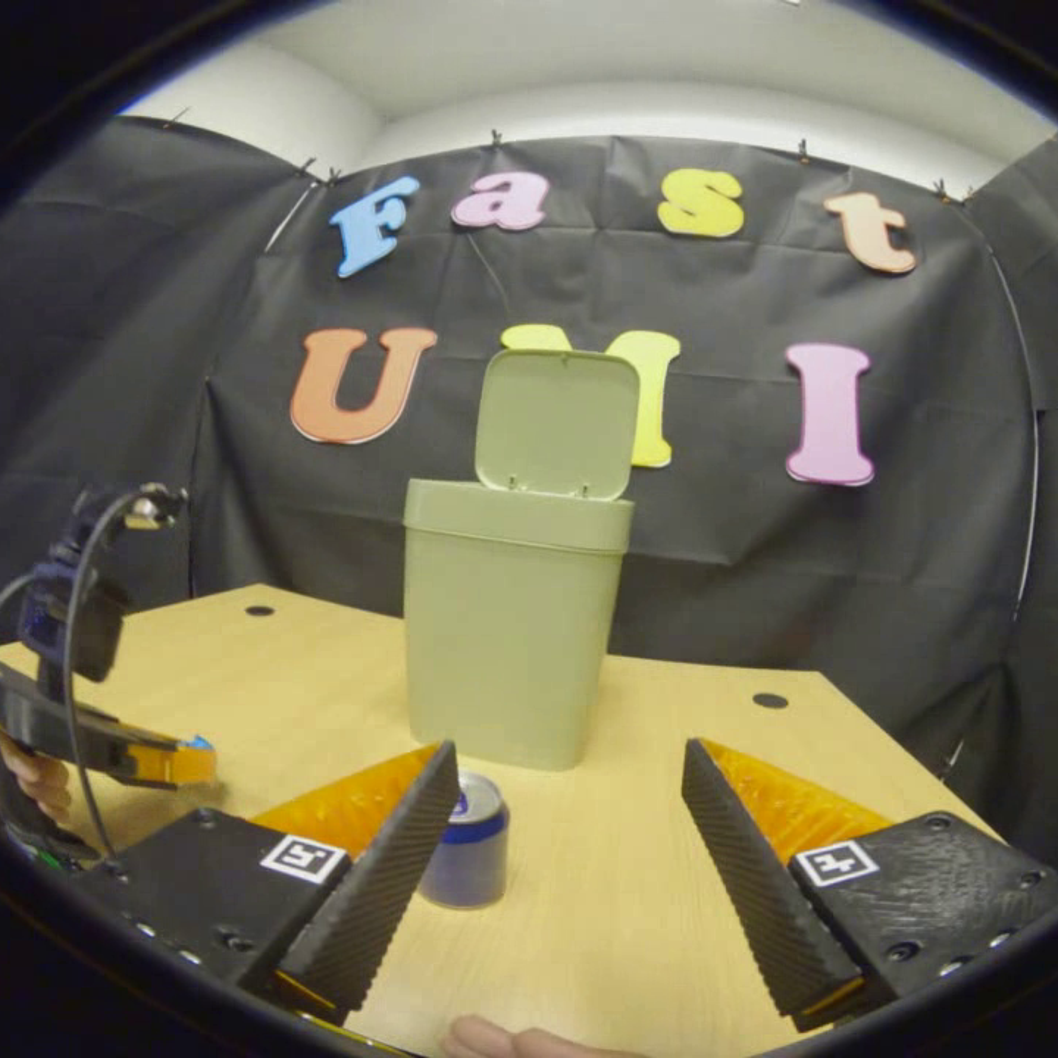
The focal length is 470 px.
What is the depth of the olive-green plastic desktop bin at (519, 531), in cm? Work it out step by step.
Real size: about 18.1 cm
Edges: (406, 538), (619, 568)
Size in pixels = sqrt((619 - 406)^2 + (568 - 538)^2) = 215 px
Depth = focal length * real size / size in pixels = 470 * 18.1 / 215 = 39.6 cm
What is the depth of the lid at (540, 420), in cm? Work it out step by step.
Real size: about 19.0 cm
Edges: (479, 414), (634, 430)
Size in pixels = sqrt((634 - 479)^2 + (430 - 414)^2) = 156 px
Depth = focal length * real size / size in pixels = 470 * 19.0 / 156 = 57.2 cm
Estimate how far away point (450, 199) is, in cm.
80.0
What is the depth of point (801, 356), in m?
0.73
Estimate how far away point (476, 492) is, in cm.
36.9
